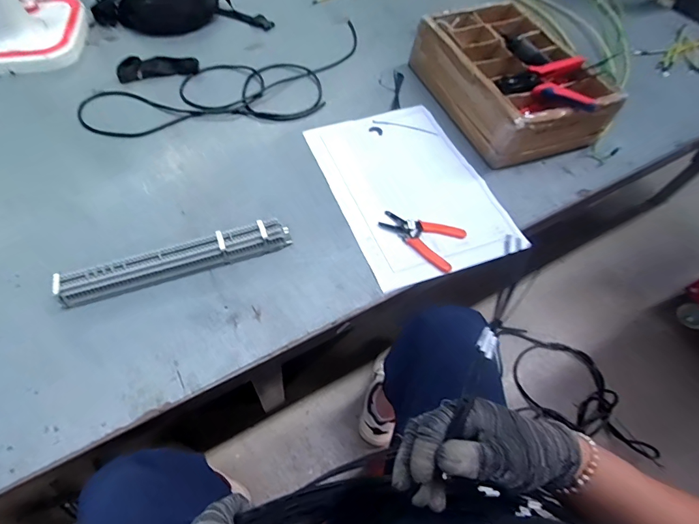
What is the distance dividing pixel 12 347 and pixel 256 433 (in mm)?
555

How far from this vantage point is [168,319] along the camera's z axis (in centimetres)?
60.8

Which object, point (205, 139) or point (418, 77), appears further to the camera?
point (418, 77)

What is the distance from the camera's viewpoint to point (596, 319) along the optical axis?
1.332m

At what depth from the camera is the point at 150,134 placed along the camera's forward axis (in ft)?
2.767

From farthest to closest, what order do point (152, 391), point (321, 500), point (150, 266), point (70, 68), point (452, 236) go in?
point (70, 68) > point (452, 236) > point (150, 266) > point (152, 391) > point (321, 500)

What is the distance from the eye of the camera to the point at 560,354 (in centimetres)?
118.0

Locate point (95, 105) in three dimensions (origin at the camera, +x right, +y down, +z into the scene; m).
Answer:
(-0.601, -0.369, 0.878)

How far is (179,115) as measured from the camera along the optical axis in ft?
2.896

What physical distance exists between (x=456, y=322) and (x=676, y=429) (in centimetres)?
106.5

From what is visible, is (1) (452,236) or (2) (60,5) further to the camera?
(2) (60,5)

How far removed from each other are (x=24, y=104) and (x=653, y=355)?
72.50 inches

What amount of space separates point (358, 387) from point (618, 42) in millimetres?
1308

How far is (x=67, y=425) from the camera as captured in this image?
1.689 feet

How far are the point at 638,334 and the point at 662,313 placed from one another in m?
0.086

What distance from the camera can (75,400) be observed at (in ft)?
1.750

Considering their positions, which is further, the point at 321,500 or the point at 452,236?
the point at 452,236

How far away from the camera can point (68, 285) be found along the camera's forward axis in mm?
576

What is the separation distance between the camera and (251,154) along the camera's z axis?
2.750 feet

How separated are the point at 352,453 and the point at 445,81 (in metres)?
0.915

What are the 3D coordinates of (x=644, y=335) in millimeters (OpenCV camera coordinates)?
(874, 220, 1311)

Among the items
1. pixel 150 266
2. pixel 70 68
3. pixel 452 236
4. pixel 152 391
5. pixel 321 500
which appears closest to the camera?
pixel 321 500

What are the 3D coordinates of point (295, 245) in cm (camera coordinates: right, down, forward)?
(-10.2, -3.0, 71.8)
